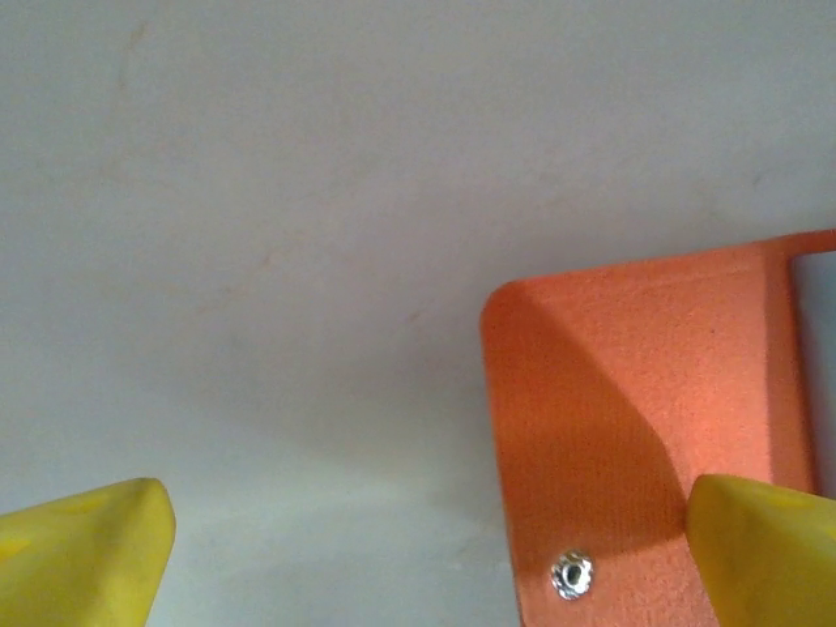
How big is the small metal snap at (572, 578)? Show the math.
Real span ≈ 1.1 cm
Opposite edges: (572, 551), (572, 598)
Apparent span = 598 - 551 = 47 px
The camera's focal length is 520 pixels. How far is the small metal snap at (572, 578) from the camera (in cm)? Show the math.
Depth = focal length × real span / apparent span = 520 × 1.1 / 47 = 12.2 cm
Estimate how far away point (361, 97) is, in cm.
12.8
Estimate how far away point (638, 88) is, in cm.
11.5
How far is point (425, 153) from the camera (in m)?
0.12
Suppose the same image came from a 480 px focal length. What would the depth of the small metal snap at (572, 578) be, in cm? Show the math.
Depth = focal length × real span / apparent span = 480 × 1.1 / 47 = 11.2 cm
